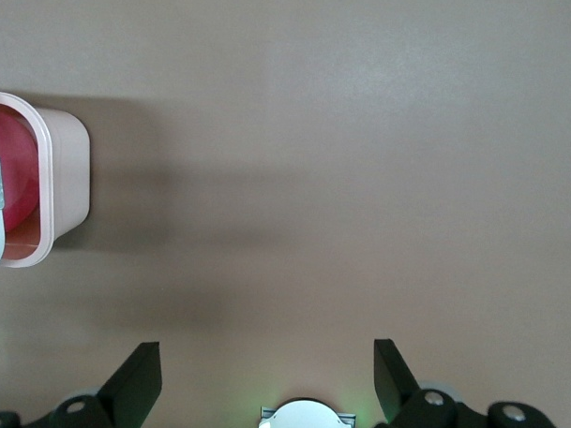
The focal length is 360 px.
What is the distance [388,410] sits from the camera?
135 mm

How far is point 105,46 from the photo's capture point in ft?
1.855

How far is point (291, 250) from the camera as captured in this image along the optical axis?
62.7 cm

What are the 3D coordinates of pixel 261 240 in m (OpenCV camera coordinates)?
(-0.042, 0.045, 0.627)

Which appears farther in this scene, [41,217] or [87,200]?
[87,200]

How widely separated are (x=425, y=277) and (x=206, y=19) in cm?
54.5

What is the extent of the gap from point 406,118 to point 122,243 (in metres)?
0.526

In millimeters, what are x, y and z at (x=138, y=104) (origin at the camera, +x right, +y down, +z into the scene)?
(-236, -176, 585)

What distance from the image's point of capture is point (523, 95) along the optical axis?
0.533 m

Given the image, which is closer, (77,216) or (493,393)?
(77,216)

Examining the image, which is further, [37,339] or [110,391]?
[37,339]

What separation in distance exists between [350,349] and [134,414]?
0.595 meters

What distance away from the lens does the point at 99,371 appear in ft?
2.381

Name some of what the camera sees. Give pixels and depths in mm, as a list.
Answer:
- tub (70, 176): 540 mm
- hot-pink toy (18, 176): 525 mm

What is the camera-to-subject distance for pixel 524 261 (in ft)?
1.959

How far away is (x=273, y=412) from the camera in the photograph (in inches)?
28.24

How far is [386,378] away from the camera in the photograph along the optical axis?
132mm

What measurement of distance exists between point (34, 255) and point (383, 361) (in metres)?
0.530
